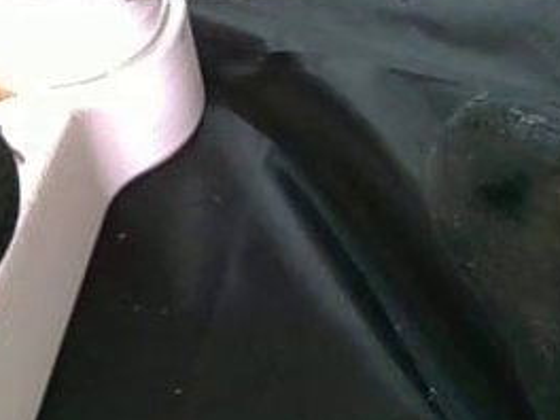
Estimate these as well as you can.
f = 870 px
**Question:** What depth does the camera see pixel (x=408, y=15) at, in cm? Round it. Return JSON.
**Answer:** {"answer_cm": 31}

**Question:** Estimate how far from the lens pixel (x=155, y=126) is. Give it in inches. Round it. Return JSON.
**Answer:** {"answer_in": 10}

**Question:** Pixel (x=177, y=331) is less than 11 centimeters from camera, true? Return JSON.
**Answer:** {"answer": false}

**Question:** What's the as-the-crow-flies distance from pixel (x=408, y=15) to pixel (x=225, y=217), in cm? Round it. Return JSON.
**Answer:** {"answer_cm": 11}

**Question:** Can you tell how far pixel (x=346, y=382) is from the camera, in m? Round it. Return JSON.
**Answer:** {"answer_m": 0.21}

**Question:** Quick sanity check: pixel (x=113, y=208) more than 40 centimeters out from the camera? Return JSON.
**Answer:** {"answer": false}

